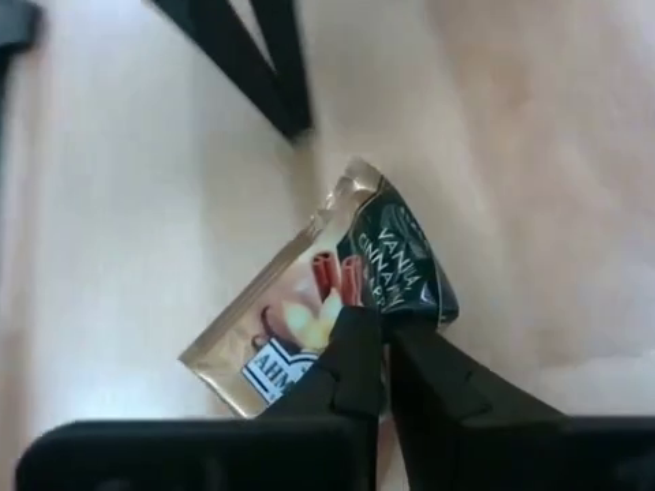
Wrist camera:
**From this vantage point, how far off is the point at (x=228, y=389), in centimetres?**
The z-distance from the camera to the point at (x=228, y=389) is 11.5 centimetres.

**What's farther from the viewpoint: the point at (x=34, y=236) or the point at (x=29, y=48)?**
Looking at the point at (x=34, y=236) and the point at (x=29, y=48), the one further back is the point at (x=29, y=48).

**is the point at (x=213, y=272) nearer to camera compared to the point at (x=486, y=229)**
no

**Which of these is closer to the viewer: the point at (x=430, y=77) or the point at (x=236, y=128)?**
In the depth comparison of the point at (x=430, y=77) and the point at (x=236, y=128), the closer one is the point at (x=430, y=77).

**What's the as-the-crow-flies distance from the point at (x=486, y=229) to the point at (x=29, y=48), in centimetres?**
The point at (x=29, y=48) lies at a distance from the point at (x=486, y=229) of about 22.4 centimetres.

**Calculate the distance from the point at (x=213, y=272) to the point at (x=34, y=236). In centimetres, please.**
Straight-line distance, the point at (x=213, y=272) to the point at (x=34, y=236): 8.6 centimetres.

